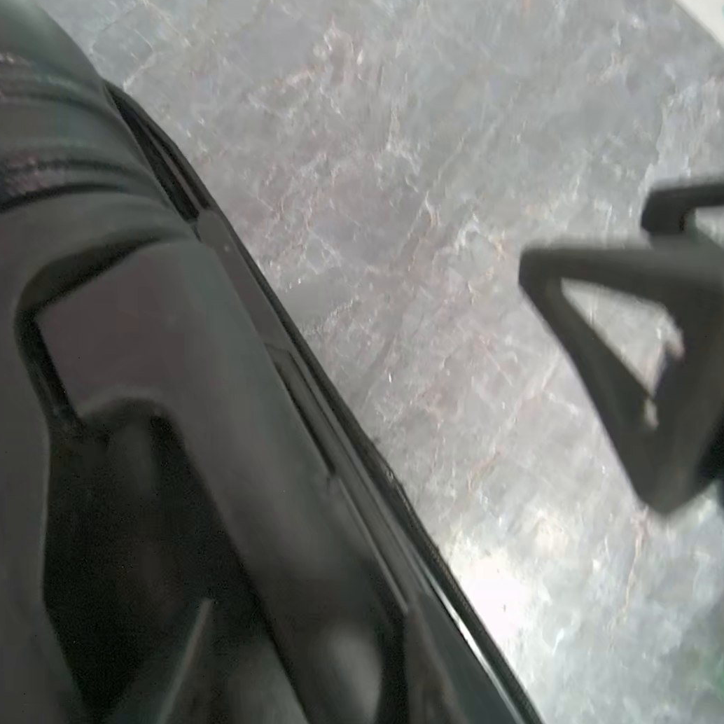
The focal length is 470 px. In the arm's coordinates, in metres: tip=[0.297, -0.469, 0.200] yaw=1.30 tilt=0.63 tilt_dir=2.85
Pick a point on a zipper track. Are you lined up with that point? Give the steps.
Zipper track: pixel (45, 87)
Where the gripper would land, going straight down: (295, 506)
Gap right in the picture ≈ -0.058 m
Gap up in the picture ≈ 0.112 m
Picture right, in the arm's axes = (cos(yaw), sin(yaw)) = (cos(1.30), sin(1.30)) = (0.267, 0.964)
Picture up, in the arm's axes = (-sin(yaw), cos(yaw)) = (-0.964, 0.267)
Move = gap right × picture right + gap up × picture up = -0.058 × (0.267, 0.964) + 0.112 × (-0.964, 0.267) = (-0.123, -0.026) m
Goal = tip + move = (0.297, -0.469) + (-0.123, -0.026) = (0.174, -0.495) m
Distance to move = √((-0.123)² + (-0.026)²) = 0.126 m
Lined up (within 0.02 m)? 0.126 ≥ 0.02, so no
